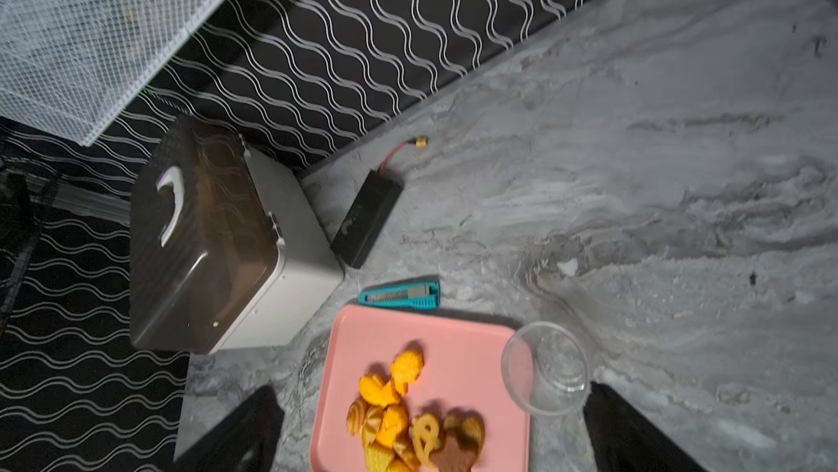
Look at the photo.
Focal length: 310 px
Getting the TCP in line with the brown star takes 0.7 inches to the right and 10.3 inches down.
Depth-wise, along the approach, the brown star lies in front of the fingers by 5.1 inches.
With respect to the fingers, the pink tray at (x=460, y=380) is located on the right.
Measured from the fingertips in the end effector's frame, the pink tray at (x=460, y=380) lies 1.1 inches to the right, 9.3 inches down and 7.8 inches forward.
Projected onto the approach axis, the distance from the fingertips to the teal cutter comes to 11.1 inches.
